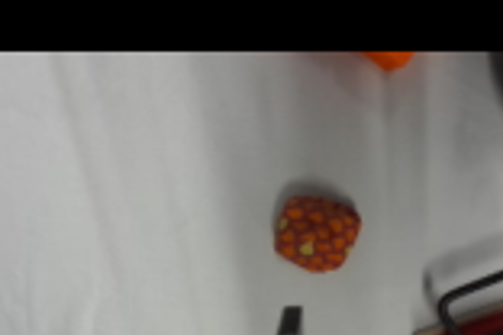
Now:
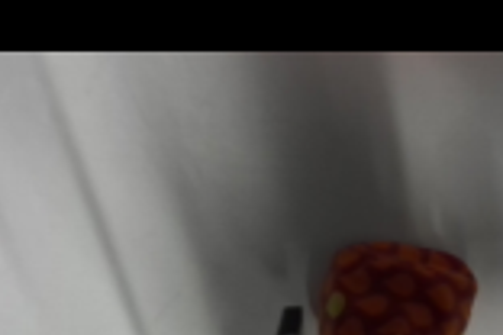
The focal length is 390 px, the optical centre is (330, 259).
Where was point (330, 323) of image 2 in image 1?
[279, 233]
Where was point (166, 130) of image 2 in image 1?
[201, 118]
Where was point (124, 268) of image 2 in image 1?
[168, 193]
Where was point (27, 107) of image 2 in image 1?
[126, 96]
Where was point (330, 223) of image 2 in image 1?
[287, 182]
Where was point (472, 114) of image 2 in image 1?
[371, 130]
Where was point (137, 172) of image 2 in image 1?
[182, 139]
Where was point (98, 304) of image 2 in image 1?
[150, 211]
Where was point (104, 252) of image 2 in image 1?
[158, 182]
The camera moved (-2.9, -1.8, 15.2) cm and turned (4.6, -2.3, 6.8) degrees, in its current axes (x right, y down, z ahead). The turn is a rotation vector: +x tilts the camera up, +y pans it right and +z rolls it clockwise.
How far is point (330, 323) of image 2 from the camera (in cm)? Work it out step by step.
Match in image 1: (279, 233)
Lens distortion: small
Corrected for the turn = (279, 233) rotated by (-4.6, 2.3, -6.8) degrees = (294, 270)
Shift in y = 270 − 323 = -53 px
Pixels from centre = 270 − 259 = 11 px
Depth = (focal length × move down − pixels from centre × move ahead) / shift = (390 × (-1.8) − 11 × 15.2) / (-53) = (-702 − 167.2) / (-53) = -869.2 / (-53) = 16.4 cm
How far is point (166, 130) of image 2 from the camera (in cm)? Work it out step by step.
Match in image 1: (201, 118)
Lens distortion: small
Corrected for the turn = (201, 118) rotated by (-4.6, 2.3, -6.8) degrees = (208, 169)
Shift in x = 208 − 166 = 42 px
Pixels from centre = 208 − 330 = -122 px
Depth = (focal length × move right − pixels from centre × move ahead) / shift = (390 × (-2.9) − (-122) × 15.2) / 42 = (-1131 − (-1854.4)) / 42 = 723.4 / 42 = 17.2 cm
